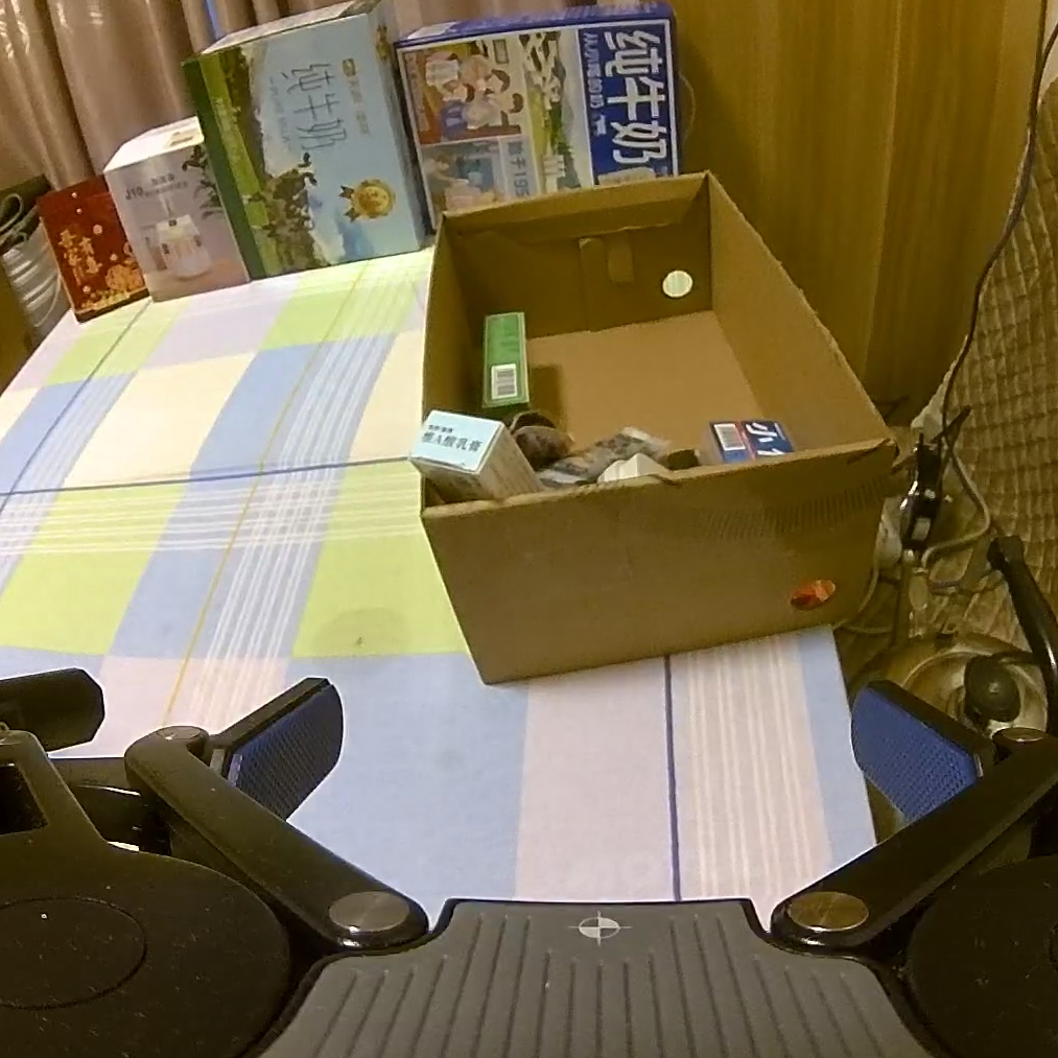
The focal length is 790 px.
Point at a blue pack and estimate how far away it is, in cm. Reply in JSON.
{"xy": [752, 436], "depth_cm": 48.3}
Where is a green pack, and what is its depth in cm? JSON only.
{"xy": [501, 357], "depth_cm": 53.5}
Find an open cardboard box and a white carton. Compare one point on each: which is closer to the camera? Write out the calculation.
Open cardboard box: pixel (652, 560), depth ≈ 36.1 cm
White carton: pixel (461, 444), depth ≈ 32.4 cm
Depths: 32.4 < 36.1
Answer: white carton
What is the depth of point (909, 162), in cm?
85.6
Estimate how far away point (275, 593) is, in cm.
47.7
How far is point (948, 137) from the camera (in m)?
0.831
